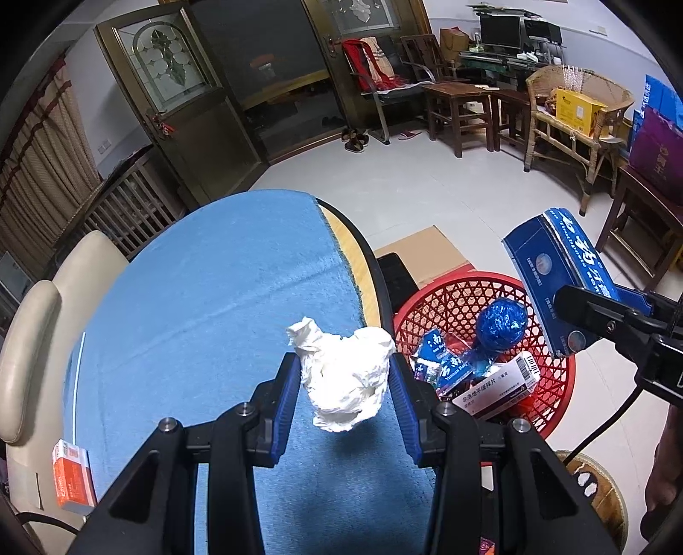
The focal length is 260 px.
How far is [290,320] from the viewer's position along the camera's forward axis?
30.6 centimetres

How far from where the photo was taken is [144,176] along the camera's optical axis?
1.439 m

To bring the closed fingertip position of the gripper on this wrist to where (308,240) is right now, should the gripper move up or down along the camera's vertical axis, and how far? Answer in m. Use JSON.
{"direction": "up", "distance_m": 0.115}

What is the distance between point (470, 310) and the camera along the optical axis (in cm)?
35.9

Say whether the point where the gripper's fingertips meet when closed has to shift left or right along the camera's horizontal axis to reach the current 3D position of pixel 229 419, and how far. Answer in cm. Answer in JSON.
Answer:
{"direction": "left", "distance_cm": 3.4}

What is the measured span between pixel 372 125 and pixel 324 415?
2748 mm

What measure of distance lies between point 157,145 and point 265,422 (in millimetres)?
1977

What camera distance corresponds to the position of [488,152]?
4.899ft

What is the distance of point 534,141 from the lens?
1103 mm

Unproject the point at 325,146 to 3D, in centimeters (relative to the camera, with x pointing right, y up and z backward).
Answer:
(-14.0, 142.6, -225.4)

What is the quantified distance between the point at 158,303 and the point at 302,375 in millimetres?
466

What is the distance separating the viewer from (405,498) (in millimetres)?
164

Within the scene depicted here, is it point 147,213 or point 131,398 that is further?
point 147,213

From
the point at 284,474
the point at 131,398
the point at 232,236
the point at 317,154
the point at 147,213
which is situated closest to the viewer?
the point at 284,474

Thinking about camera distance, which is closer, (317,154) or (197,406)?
(197,406)

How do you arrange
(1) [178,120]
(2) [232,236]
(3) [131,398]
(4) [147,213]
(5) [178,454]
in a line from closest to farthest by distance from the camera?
(5) [178,454], (3) [131,398], (2) [232,236], (1) [178,120], (4) [147,213]

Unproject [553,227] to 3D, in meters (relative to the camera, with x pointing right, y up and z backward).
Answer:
(0.117, 0.036, -0.105)

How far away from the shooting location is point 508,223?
1.078 m

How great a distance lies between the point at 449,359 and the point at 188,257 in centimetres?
53.1

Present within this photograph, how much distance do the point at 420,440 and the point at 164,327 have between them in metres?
0.454

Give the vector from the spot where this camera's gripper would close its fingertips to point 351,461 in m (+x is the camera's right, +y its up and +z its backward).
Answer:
(0.010, -0.110, -0.064)

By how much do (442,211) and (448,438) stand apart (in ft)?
4.496

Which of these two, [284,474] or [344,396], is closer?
[344,396]

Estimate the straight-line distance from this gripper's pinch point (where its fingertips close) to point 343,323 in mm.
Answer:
152

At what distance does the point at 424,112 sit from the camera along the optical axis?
213.7cm

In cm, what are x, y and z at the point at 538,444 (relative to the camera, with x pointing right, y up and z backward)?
(6.0, -4.6, -5.2)

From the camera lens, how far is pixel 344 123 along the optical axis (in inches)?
93.08
